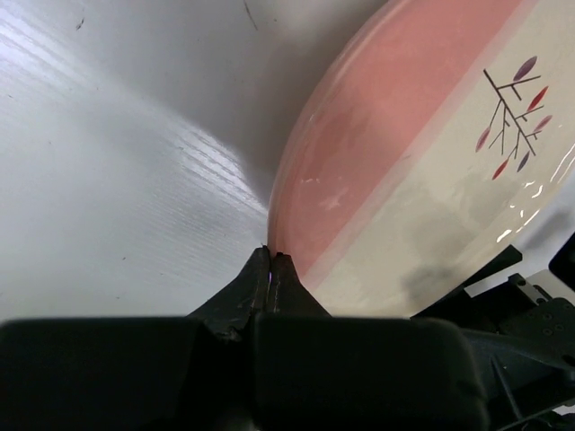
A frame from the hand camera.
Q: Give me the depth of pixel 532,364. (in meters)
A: 0.206 m
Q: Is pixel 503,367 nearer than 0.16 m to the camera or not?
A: No
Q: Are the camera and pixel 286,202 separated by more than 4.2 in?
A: Yes
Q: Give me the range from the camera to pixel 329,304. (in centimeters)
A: 21.2 cm
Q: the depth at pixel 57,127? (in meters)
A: 0.132 m
